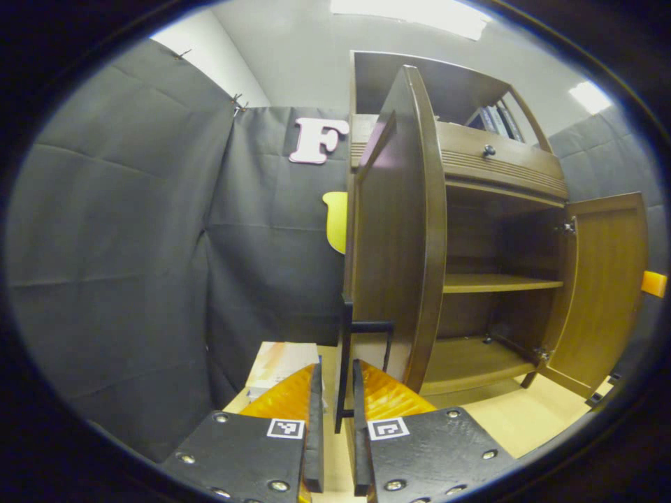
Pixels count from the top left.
(1) I'd like to know the distance between the spot at x=185, y=154 and the spot at x=316, y=140. (in meters)
Solution: 0.681 m.
(2) Let me know the depth of the spot at x=185, y=154. (in meters)
Solution: 0.695 m.
(3) Report the point-to-point distance between the spot at x=327, y=190 and the spot at x=221, y=230. (in meters)
Solution: 0.540 m.
(4) The spot at x=298, y=156 from the spot at x=473, y=270, distance? (in meters)
Solution: 1.007 m.
(5) Which one is more in the foreground, the spot at x=221, y=230 or the spot at x=473, y=270?
Solution: The spot at x=473, y=270.
(6) What's the depth to the spot at x=327, y=190? (in meters)
Solution: 1.039 m.
(7) Looking at this photo, what's the depth of the spot at x=316, y=140? (in meters)
Solution: 1.074 m.
